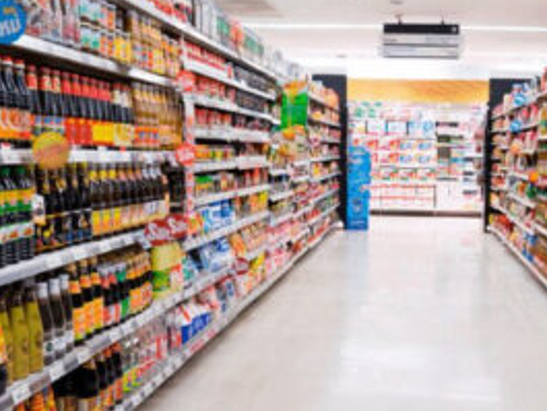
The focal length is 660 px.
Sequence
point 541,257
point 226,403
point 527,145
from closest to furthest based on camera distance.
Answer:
point 226,403, point 541,257, point 527,145

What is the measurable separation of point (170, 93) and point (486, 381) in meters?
2.64

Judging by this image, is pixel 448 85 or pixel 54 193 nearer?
pixel 54 193

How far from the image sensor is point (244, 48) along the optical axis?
20.0 feet

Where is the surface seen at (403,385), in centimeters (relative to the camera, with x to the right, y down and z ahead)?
(81, 109, 403)

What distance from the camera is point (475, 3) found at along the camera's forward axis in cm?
913

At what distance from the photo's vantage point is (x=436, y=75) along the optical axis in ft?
50.5

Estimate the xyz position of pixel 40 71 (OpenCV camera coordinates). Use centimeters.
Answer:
(-96, -57, 293)

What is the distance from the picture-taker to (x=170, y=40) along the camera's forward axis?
13.7ft

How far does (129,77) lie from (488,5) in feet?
23.3

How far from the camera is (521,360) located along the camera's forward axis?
4421 millimetres

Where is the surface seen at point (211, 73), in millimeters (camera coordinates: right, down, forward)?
(-435, -980, 4955)

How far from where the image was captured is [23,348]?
270 centimetres

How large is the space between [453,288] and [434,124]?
974 cm

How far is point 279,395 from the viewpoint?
12.9 feet

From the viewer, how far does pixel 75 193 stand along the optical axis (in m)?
3.10

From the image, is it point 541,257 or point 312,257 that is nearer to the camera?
point 541,257

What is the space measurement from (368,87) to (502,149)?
5495mm

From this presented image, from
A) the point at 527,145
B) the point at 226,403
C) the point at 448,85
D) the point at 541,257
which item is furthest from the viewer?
the point at 448,85

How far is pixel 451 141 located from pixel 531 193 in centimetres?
831

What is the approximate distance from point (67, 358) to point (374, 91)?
14243 millimetres

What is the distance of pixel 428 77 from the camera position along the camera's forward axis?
15.6 m
